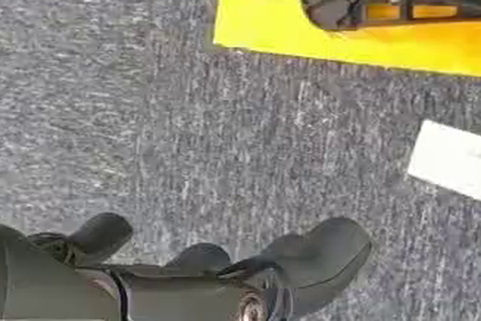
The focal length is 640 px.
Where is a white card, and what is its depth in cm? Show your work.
Location: (459, 161)
Edges: (451, 190), (471, 133)
Size in pixels = √((471 - 451)² + (190 - 133)²) = 60 px
Actual size ≈ 5.4 cm
Depth = focal length · actual size / size in pixels = 640 · 5.4 / 60 = 57.6 cm
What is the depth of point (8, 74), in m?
0.897
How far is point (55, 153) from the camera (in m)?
0.857
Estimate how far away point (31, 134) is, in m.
0.879
